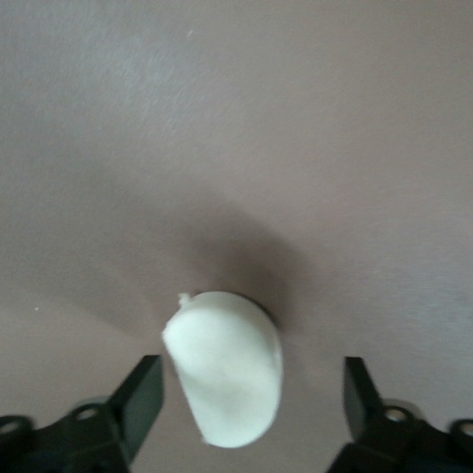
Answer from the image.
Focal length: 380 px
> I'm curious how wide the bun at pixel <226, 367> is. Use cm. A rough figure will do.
~5 cm
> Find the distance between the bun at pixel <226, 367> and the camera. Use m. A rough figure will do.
~0.16 m
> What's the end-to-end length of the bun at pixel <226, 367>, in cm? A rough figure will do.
~7 cm
